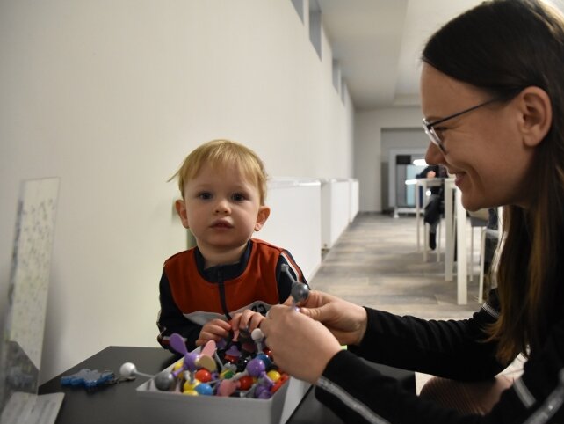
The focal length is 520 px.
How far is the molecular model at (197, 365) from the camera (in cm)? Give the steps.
Opposite edges: (119, 375), (286, 375)
True size: about 24.0 cm
Size in pixels = 286 - 119 = 167 px
Depth = focal length * true size / size in pixels = 520 * 24.0 / 167 = 74.7 cm
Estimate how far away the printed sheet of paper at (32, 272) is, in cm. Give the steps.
Opposite edges: (48, 177), (30, 360)
True size: about 24.4 cm
Size in pixels = sqrt((48 - 30)^2 + (360 - 177)^2) = 184 px
Depth = focal length * true size / size in pixels = 520 * 24.4 / 184 = 69.0 cm
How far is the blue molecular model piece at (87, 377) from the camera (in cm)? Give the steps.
Opposite edges: (60, 379), (115, 378)
True size: about 9.1 cm
Size in pixels = sqrt((115 - 60)^2 + (379 - 378)^2) = 55 px
Depth = focal length * true size / size in pixels = 520 * 9.1 / 55 = 86.0 cm
